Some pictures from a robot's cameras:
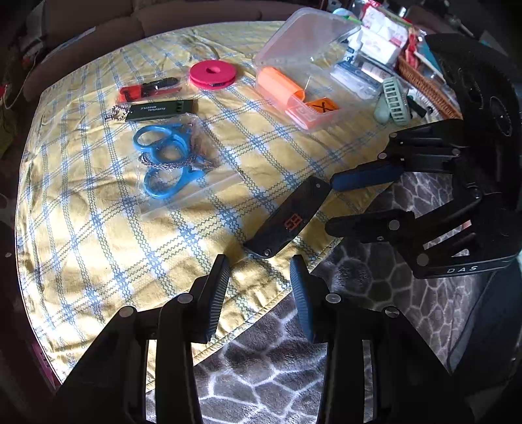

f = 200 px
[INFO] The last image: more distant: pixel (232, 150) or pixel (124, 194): pixel (232, 150)
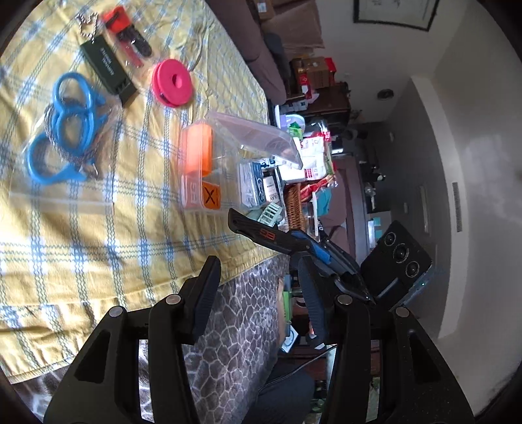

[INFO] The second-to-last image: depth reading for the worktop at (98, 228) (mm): 112
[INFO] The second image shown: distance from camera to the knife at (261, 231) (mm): 162
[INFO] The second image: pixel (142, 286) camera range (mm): 127
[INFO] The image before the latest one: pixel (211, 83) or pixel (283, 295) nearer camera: pixel (283, 295)
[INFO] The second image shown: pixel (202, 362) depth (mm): 174
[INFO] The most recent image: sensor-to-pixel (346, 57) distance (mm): 1716
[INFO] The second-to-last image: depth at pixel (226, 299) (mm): 116
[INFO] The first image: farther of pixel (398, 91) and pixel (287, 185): pixel (398, 91)
